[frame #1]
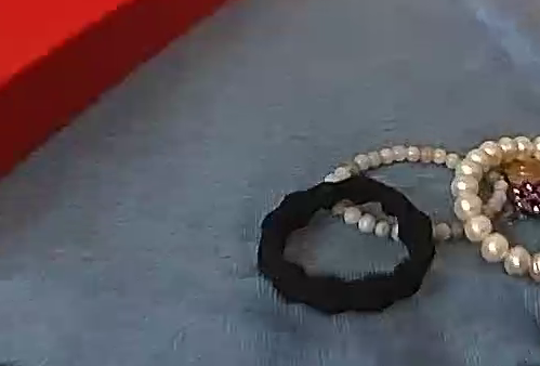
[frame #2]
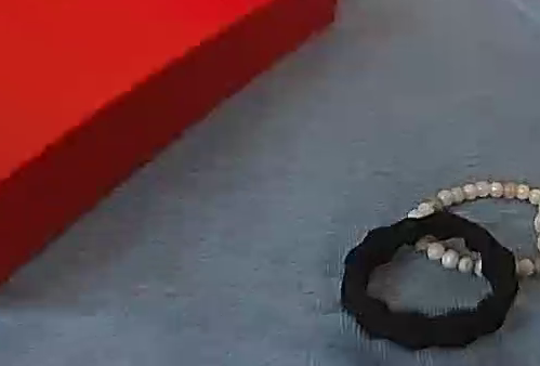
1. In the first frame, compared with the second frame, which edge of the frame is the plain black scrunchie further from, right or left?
right
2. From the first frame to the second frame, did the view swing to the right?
no
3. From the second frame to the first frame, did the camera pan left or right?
right
